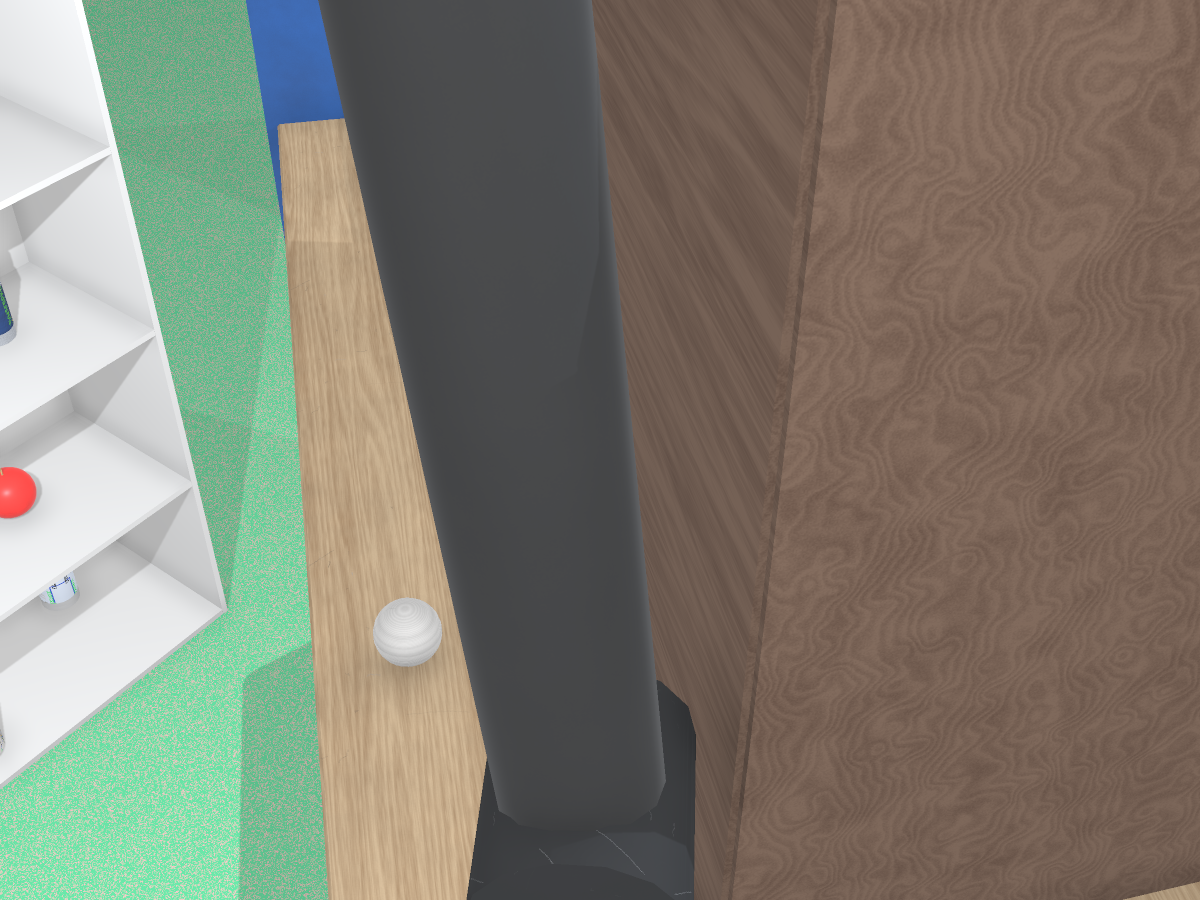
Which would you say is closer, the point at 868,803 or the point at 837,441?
the point at 837,441

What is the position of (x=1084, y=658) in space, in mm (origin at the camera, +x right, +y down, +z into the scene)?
(197, 85, 596)

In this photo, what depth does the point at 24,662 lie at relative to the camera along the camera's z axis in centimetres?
202.5

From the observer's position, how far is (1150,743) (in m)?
0.652

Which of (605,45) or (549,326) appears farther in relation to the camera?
(605,45)

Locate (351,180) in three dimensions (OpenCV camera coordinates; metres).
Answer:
(-0.214, -0.232, 1.265)

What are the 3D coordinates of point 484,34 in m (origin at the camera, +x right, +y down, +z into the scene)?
(-0.025, -0.091, 0.323)

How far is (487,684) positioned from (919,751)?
221 millimetres

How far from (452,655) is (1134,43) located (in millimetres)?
566

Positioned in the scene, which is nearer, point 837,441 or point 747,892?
point 837,441

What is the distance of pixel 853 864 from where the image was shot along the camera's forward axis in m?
0.657

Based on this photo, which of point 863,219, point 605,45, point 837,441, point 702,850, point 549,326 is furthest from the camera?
point 702,850

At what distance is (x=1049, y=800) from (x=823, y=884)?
10.9 cm

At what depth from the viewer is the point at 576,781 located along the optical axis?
49.9cm

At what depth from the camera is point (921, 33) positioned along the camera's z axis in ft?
1.270

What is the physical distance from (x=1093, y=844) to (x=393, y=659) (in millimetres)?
386

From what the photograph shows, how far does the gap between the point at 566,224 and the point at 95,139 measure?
1397 mm

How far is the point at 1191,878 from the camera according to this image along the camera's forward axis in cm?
74.9

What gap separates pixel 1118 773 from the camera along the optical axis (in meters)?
0.663

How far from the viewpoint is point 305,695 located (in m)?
1.995

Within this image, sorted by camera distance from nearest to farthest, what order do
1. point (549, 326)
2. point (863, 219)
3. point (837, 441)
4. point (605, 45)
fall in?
point (549, 326) < point (863, 219) < point (837, 441) < point (605, 45)

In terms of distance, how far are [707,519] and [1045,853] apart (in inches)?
10.41

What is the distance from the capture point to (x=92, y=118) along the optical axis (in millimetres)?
1597
